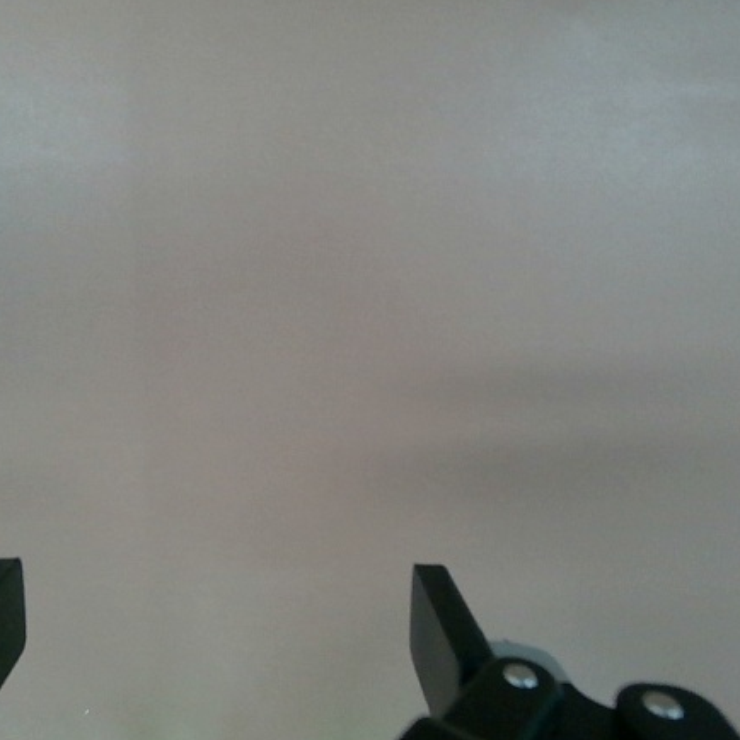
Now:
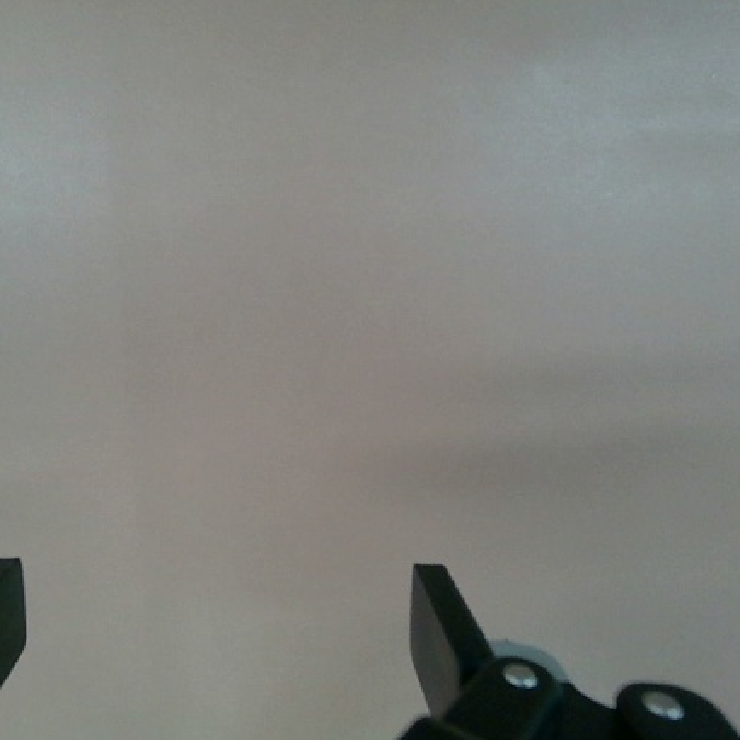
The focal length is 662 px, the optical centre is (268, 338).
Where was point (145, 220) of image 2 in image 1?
[163, 167]
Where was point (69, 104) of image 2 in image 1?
[88, 42]
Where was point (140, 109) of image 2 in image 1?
[162, 51]
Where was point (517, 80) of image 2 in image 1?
[554, 36]
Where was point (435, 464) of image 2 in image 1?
[450, 430]
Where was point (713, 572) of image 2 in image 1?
[725, 550]
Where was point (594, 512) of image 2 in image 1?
[608, 485]
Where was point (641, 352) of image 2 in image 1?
[666, 323]
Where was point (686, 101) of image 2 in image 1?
[728, 64]
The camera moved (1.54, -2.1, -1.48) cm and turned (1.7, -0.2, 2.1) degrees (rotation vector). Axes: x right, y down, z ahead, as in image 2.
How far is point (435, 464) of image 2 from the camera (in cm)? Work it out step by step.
In image 1: (450, 430)
Lens distortion: small
With the camera's turn undone = (450, 430) rotated by (-1.7, 0.2, -2.1) degrees = (457, 443)
Parallax in x = 457 - 435 = 22 px
Pixels from centre = 457 - 268 = 189 px
Depth = (focal length * move right - pixels from centre * move ahead) / parallax = (662 * 1.54 - 189 * (-1.48)) / 22 = (1019.48 - (-279.72)) / 22 = 1299.2 / 22 = 59.1 cm
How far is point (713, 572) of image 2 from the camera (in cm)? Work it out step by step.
In image 1: (725, 550)
Lens distortion: small
With the camera's turn undone = (725, 550) rotated by (-1.7, 0.2, -2.1) degrees = (741, 555)
Parallax in x = 741 - 713 = 28 px
Pixels from centre = 741 - 268 = 473 px
Depth = (focal length * move right - pixels from centre * move ahead) / parallax = (662 * 1.54 - 473 * (-1.48)) / 28 = (1019.48 - (-700.04)) / 28 = 1719.52 / 28 = 61.4 cm
